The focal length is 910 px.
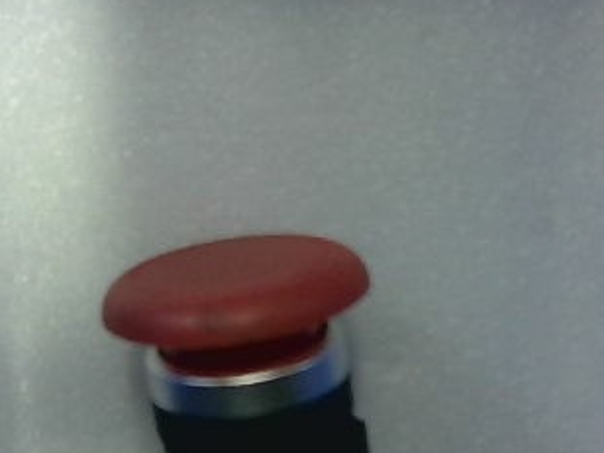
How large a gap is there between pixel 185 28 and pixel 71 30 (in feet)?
0.06

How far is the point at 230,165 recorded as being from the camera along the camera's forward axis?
15.0 centimetres

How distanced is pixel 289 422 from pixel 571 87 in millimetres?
74

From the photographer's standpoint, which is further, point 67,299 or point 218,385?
point 67,299

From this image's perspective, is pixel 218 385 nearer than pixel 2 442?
Yes

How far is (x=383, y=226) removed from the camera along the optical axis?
0.15 meters

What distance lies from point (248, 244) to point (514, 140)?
4.8 cm

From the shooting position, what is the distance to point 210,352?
0.12m

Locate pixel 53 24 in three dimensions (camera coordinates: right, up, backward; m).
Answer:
(-0.040, 0.033, -0.142)

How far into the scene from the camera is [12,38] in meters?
0.14

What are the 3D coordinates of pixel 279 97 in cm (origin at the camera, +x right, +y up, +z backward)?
(-0.4, 2.1, -14.9)

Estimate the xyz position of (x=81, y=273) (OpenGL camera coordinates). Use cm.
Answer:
(-3.7, -0.8, -14.9)

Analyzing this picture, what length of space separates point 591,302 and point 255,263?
0.06 meters

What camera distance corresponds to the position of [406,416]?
0.527ft

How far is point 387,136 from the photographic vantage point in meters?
0.15

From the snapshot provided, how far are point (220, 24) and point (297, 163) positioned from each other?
1.03 inches

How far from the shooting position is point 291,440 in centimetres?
12.5

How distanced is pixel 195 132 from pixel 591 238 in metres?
0.07

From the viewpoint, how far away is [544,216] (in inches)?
6.24

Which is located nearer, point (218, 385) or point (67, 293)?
point (218, 385)

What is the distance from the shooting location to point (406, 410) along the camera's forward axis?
0.16m
